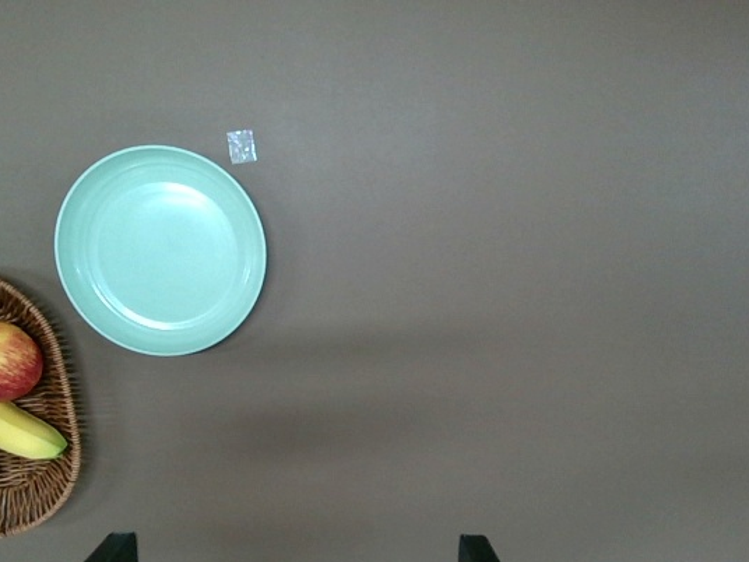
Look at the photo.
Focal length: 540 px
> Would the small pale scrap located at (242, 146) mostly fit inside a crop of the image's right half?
no
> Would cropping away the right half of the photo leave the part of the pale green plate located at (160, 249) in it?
yes
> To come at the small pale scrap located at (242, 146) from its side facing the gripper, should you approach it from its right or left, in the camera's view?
right
